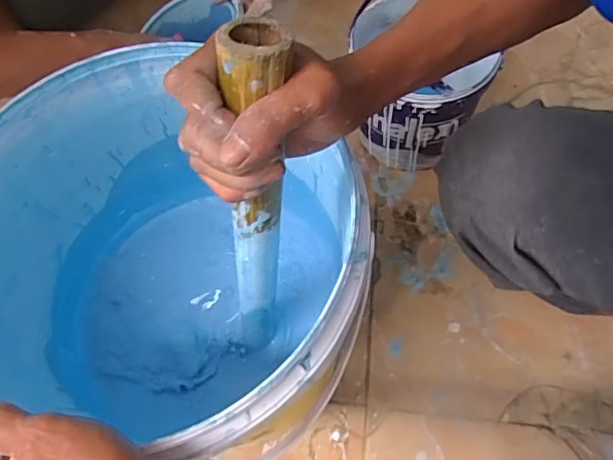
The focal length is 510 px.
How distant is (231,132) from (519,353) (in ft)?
1.77

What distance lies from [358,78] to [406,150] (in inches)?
16.97

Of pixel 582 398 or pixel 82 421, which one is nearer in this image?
pixel 82 421

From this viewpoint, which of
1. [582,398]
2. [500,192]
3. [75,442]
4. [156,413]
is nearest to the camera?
[75,442]

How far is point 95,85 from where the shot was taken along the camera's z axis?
1.407ft

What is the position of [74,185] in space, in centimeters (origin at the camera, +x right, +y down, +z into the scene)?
(-22.8, -4.5, 49.8)

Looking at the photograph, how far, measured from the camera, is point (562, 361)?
0.64 metres

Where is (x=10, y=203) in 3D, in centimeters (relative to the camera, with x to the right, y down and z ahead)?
(-25.0, -2.4, 42.9)

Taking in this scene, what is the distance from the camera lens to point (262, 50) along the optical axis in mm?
225

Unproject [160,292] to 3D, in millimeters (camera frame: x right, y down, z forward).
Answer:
(-163, 67, 578)

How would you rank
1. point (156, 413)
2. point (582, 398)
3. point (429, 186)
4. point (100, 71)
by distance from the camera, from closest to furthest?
1. point (100, 71)
2. point (156, 413)
3. point (582, 398)
4. point (429, 186)

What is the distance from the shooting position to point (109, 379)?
1.719 feet

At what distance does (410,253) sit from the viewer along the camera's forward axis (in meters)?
0.71

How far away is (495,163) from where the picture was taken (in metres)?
0.34

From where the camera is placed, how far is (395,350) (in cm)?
65.7

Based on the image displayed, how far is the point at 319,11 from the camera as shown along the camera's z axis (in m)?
0.89

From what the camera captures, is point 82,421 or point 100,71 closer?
point 82,421

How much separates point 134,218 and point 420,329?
377 mm

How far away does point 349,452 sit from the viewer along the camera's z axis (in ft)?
2.02

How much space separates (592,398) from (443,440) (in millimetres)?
181

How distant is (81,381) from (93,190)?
187 millimetres

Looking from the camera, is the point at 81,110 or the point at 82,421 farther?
the point at 81,110

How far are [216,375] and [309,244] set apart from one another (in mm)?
168
